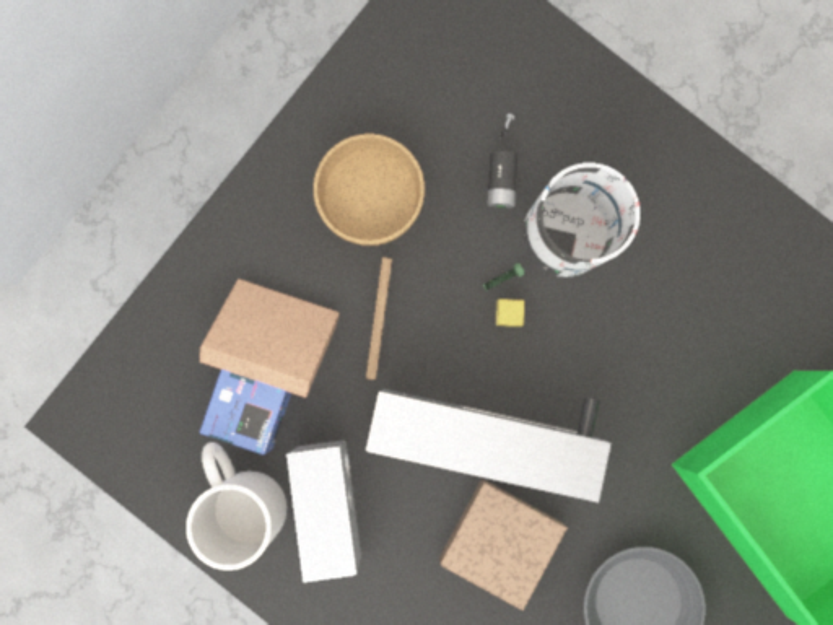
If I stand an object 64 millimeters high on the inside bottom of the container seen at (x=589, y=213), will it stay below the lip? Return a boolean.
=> True
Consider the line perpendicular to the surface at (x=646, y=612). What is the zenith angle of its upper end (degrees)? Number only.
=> 0
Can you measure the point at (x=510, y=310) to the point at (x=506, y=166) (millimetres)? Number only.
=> 135
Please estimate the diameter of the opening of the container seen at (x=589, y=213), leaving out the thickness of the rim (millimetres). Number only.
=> 78
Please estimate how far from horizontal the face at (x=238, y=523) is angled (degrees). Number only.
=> 0
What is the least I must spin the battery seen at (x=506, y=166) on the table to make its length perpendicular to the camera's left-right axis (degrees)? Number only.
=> 0
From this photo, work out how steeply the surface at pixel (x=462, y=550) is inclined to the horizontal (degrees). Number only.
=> 0
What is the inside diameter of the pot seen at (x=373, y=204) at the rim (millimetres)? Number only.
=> 96
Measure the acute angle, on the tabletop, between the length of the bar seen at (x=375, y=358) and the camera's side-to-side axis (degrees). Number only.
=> 82
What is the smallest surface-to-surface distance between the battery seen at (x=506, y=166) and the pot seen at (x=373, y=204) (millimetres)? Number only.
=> 63
